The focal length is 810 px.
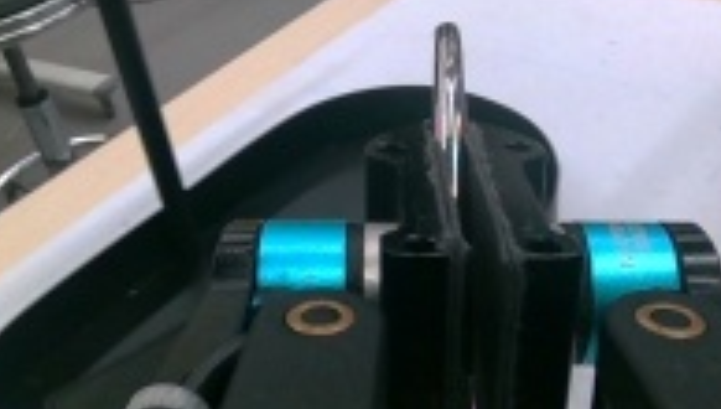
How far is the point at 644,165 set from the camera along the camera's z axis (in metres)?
0.399

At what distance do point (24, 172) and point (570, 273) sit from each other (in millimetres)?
1531

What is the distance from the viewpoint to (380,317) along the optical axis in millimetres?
75

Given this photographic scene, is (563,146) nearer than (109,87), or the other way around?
(563,146)

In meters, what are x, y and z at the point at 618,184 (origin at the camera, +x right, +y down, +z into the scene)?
(0.126, -0.010, 0.390)

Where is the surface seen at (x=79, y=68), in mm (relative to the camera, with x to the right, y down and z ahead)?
(-678, -329, 1957)

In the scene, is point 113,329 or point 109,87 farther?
point 109,87

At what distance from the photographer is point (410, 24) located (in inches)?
21.83

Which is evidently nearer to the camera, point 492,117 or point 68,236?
point 492,117

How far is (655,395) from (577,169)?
35.2 cm

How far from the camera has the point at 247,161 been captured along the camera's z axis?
1.335ft

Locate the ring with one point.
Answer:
(444, 94)

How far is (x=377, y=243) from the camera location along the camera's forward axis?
89 mm

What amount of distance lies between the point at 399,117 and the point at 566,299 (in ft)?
1.176

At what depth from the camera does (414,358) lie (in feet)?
0.279

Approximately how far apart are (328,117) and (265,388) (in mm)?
371

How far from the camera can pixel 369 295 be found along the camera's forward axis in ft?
0.282

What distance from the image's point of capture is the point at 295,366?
6.8 cm
